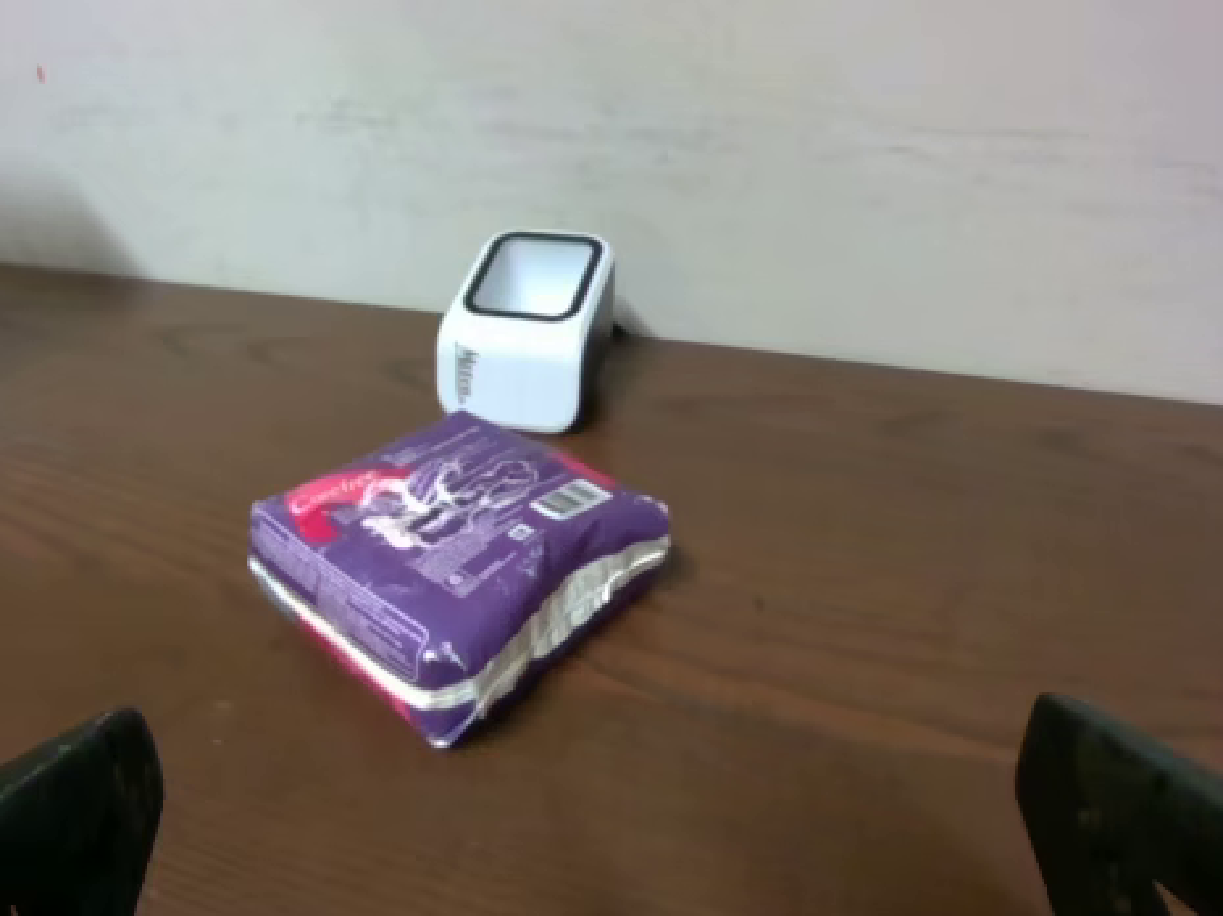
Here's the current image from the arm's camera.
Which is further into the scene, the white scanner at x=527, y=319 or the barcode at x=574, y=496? The white scanner
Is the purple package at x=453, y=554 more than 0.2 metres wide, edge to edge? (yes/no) No
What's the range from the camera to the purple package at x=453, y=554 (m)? 0.307 metres
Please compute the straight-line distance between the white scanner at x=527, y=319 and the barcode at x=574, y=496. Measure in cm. 17.5 centimetres
